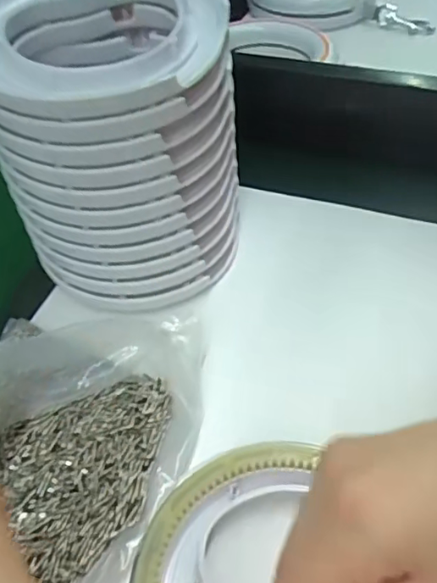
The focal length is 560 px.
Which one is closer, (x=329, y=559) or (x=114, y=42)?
(x=329, y=559)

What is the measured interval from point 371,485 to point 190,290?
19.5cm

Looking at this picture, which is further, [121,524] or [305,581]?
[121,524]

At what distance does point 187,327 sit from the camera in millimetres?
308

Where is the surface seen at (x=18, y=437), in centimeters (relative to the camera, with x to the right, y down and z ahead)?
(-10.1, 7.3, 27.9)

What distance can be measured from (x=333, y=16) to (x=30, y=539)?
53.1cm

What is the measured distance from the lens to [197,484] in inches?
9.84

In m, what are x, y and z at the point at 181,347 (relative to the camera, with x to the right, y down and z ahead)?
(-0.019, 0.029, 0.290)

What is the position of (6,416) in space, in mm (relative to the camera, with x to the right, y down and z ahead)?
(-109, 64, 285)

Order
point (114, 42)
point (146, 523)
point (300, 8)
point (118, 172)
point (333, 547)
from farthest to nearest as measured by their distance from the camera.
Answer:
point (300, 8), point (114, 42), point (118, 172), point (146, 523), point (333, 547)

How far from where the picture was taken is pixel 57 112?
0.246 meters

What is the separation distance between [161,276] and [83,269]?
1.77 inches

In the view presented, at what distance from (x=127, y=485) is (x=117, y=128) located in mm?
163

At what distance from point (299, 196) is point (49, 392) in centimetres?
22.7

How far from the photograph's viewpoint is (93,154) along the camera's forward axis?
262 millimetres

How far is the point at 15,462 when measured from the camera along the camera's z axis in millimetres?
270

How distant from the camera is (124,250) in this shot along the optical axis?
1.012 ft

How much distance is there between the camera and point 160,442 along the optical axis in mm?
271

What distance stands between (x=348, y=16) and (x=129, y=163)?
0.395 meters

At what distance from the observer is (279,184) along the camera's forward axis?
1.371 feet

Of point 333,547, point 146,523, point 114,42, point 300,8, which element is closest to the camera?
point 333,547

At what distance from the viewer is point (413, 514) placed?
0.162 meters
